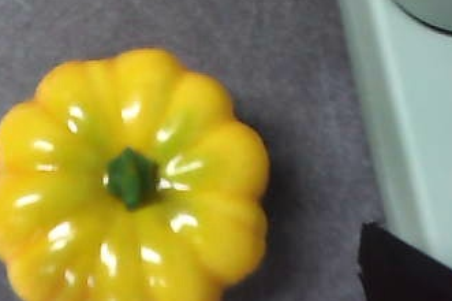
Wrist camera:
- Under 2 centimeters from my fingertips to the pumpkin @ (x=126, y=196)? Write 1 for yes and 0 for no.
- 0
